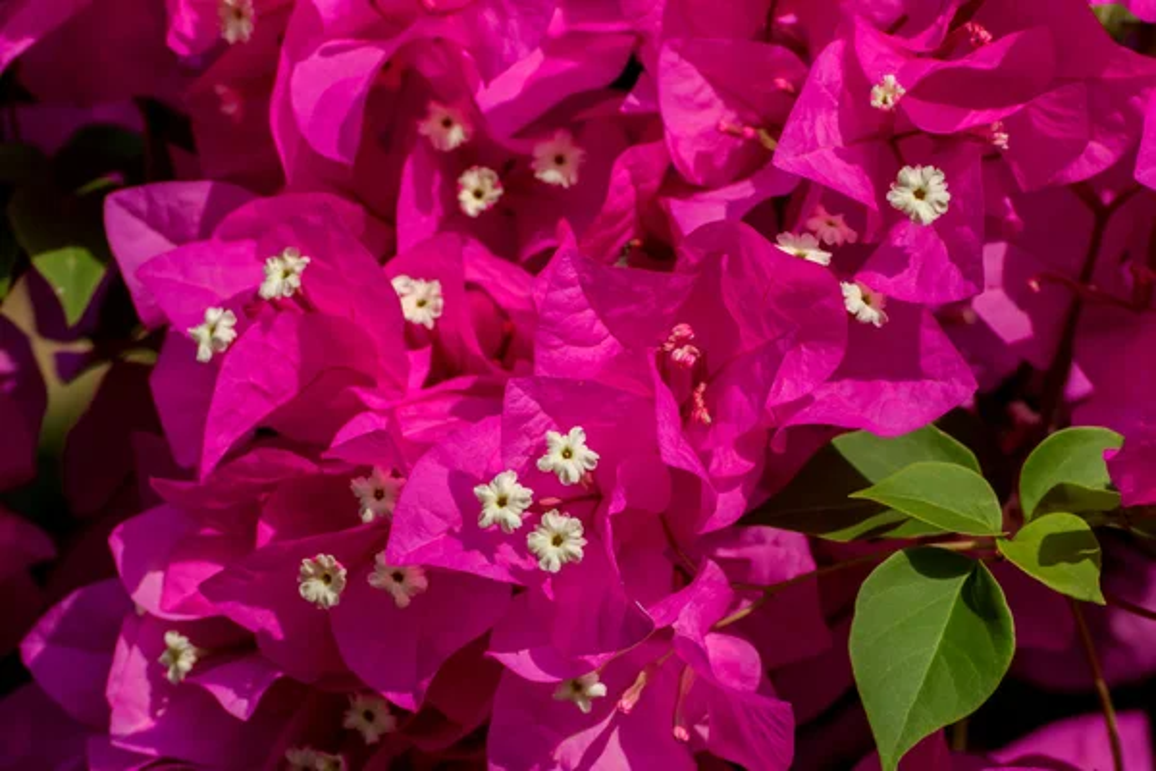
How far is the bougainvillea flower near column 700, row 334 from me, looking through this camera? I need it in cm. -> 31.9
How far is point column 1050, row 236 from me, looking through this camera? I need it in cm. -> 34.2
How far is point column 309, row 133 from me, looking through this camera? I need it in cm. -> 33.1
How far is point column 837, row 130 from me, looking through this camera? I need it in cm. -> 31.5
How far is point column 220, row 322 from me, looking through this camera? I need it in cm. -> 33.2
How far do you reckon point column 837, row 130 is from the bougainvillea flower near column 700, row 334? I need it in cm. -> 3.7
